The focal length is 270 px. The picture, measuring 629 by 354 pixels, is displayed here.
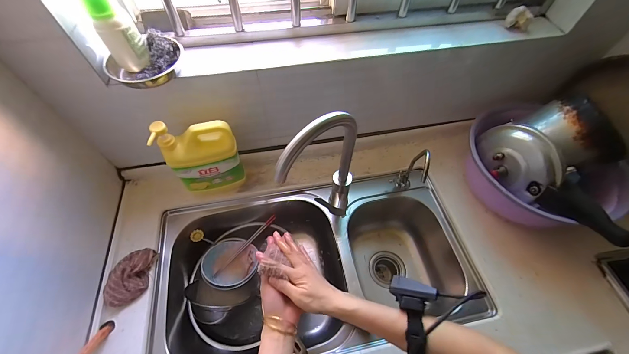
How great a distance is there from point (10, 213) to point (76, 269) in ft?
0.538

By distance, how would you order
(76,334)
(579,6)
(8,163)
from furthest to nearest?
(579,6) > (76,334) > (8,163)

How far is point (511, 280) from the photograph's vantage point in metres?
0.599

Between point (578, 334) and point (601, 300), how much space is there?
99 millimetres

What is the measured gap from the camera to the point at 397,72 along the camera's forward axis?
83.3cm

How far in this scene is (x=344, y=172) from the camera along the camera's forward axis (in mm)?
604

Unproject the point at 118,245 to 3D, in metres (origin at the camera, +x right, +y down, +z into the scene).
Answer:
(-0.451, 0.158, 0.613)

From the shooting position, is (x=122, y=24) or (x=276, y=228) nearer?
(x=122, y=24)

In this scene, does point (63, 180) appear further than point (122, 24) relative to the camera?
Yes

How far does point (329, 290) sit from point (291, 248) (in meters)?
0.104

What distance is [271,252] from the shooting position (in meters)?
0.475

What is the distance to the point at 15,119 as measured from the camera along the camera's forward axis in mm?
433

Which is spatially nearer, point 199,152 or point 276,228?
point 199,152

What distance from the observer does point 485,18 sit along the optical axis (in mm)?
624

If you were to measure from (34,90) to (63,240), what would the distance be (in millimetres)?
272

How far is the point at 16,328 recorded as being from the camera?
39.1 centimetres

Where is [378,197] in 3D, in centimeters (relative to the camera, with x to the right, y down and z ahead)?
(18.2, 5.7, 75.2)

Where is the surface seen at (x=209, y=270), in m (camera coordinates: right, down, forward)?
(-0.284, 0.252, 0.720)

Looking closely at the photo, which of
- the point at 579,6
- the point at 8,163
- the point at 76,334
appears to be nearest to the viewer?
the point at 8,163

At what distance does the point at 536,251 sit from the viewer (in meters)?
0.629

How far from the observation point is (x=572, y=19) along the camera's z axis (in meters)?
0.589

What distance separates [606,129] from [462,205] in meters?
0.308

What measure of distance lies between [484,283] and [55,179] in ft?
2.993
